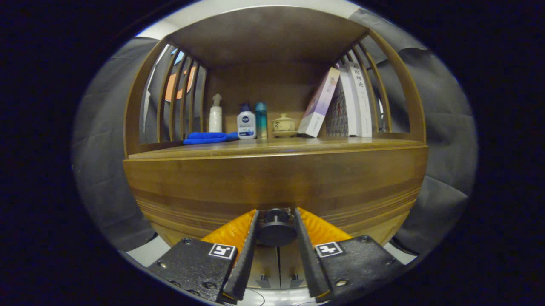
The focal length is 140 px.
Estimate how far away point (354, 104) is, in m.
0.307
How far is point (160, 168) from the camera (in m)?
0.135
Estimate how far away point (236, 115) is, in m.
0.470
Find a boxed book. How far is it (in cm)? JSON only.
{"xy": [316, 109], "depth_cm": 29.7}
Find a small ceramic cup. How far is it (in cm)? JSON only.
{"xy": [282, 123], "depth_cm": 39.7}
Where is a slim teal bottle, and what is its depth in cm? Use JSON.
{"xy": [260, 106], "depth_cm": 43.3}
